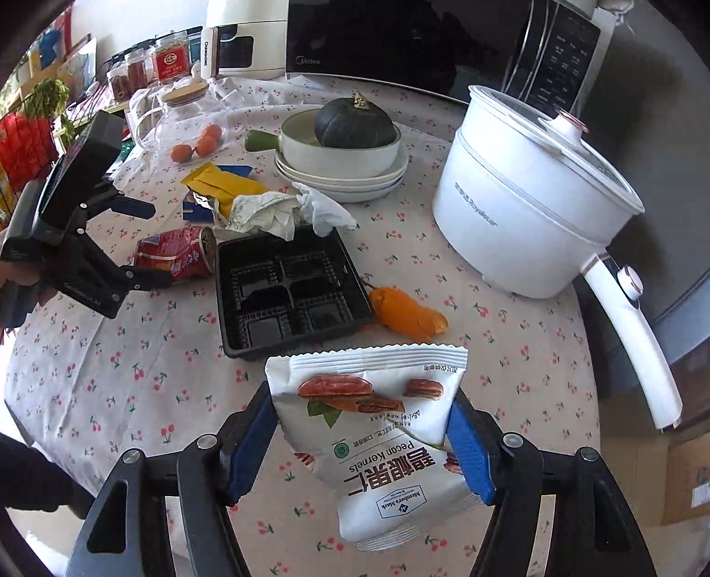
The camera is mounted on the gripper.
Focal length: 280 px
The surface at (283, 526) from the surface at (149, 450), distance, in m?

0.125

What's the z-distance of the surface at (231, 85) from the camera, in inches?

16.2

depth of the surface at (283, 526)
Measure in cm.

13.6

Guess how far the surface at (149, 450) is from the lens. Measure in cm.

15.6

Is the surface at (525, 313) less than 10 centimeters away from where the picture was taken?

Nope

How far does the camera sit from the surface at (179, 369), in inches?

7.9

